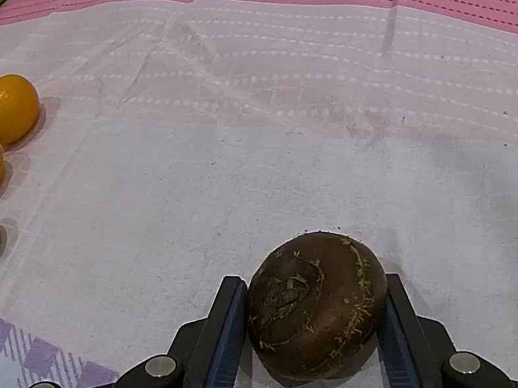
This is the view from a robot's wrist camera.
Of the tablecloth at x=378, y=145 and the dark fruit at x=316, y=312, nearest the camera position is the dark fruit.
